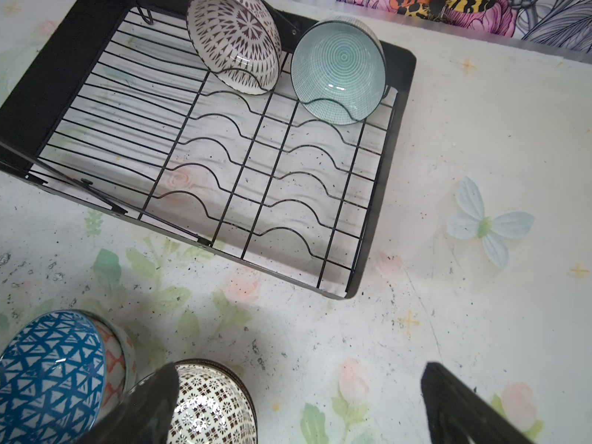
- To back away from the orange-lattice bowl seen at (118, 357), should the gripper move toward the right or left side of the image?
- Right
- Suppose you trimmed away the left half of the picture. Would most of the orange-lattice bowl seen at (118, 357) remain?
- No
